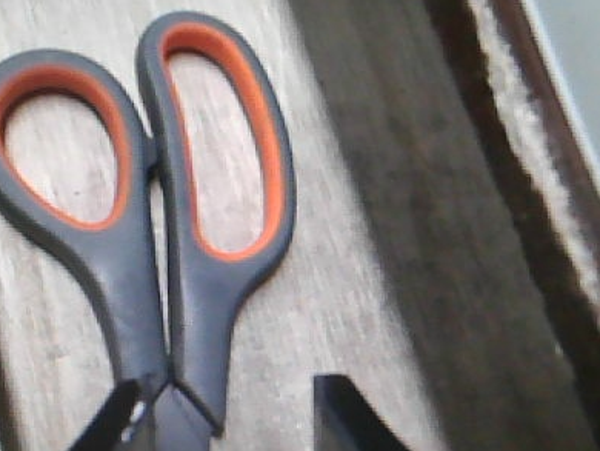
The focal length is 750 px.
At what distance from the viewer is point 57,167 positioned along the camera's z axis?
0.589ft

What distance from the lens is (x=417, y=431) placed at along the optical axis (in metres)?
0.193

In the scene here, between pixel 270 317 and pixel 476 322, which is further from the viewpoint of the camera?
pixel 476 322

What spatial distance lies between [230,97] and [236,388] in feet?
0.252

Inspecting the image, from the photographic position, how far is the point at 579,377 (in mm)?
128

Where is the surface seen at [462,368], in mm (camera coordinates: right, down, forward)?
(42, 38, 203)

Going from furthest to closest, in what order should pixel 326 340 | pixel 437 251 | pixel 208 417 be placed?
pixel 437 251, pixel 326 340, pixel 208 417

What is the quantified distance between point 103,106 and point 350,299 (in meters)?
0.080

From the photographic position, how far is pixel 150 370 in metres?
0.166

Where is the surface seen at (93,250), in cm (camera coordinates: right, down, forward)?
(-4.7, 0.6, 16.9)

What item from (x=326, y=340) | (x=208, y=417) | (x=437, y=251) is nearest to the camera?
(x=208, y=417)

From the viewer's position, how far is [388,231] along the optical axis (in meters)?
0.208

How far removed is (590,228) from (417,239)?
0.089 metres

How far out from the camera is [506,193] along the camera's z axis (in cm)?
13.3

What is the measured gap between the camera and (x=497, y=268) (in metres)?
0.217

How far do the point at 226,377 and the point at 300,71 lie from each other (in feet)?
0.295

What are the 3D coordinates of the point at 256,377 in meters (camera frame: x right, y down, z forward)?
(-0.011, 0.037, 0.182)

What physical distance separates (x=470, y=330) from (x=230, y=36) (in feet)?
0.333

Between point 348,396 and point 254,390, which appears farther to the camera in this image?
point 254,390

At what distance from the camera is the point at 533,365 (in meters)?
0.211

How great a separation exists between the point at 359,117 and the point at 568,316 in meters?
0.104

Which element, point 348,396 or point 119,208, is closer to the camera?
point 348,396

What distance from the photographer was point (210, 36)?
197 millimetres
